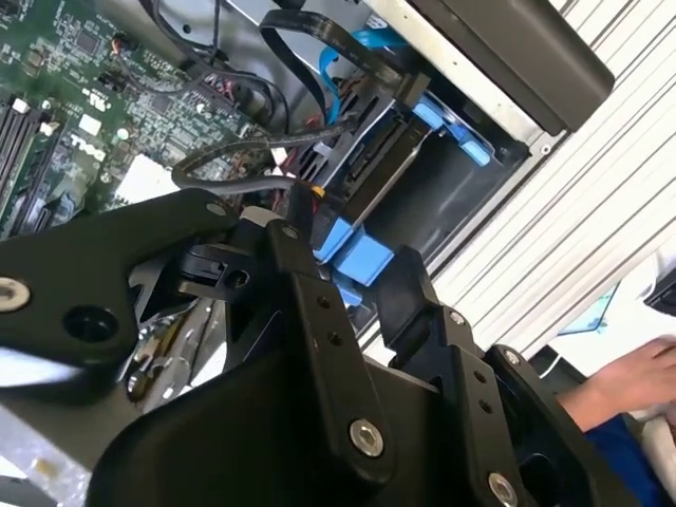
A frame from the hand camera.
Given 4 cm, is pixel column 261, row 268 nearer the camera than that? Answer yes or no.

no

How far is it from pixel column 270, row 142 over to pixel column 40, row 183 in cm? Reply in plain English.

Around 24.0 cm, point to point.

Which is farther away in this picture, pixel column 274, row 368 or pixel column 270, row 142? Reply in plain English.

My answer is pixel column 270, row 142.

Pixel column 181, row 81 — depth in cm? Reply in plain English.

That's 30.9 cm.

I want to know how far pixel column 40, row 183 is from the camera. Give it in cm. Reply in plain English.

Around 33.2 cm.

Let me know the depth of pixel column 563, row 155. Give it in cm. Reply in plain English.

The camera is 36.8 cm from pixel column 563, row 155.

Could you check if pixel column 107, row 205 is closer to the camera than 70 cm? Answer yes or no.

yes

